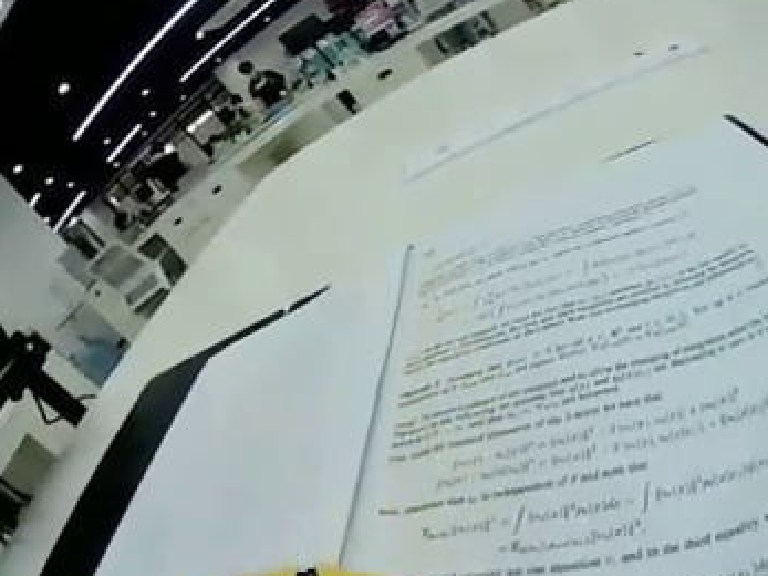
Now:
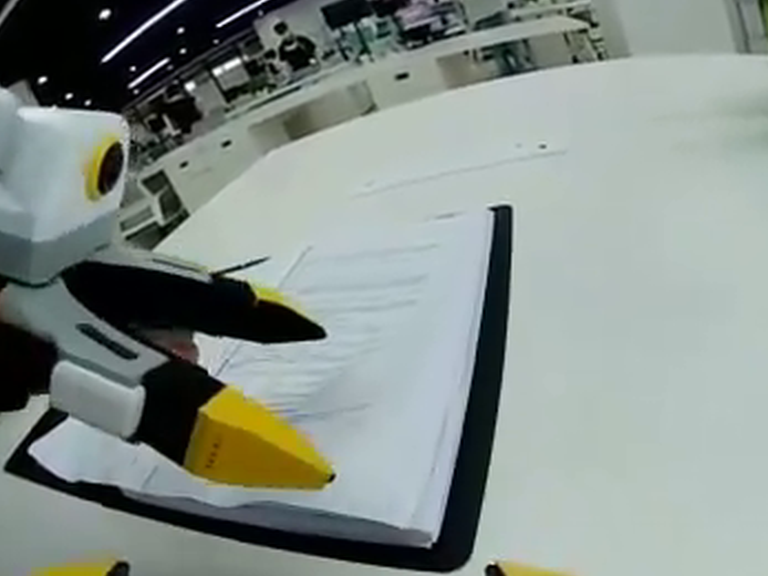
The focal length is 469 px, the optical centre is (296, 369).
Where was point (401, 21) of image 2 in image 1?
[360, 32]
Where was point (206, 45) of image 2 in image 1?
[175, 103]
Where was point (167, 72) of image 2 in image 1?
[142, 138]
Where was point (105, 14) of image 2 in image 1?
[63, 89]
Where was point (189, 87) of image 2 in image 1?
[167, 149]
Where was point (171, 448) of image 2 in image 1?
moved
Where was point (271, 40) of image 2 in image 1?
[236, 84]
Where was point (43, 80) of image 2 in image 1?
[19, 169]
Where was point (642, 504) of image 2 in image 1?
out of view
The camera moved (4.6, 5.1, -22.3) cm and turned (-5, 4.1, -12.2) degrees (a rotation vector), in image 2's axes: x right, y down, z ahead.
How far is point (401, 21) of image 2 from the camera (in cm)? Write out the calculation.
In image 1: (360, 32)
Lens distortion: too large to triangulate
Depth by eye ≈ 392.9 cm
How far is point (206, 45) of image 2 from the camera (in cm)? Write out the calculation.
In image 1: (175, 103)
Lens distortion: too large to triangulate
Depth by eye ≈ 476.2 cm
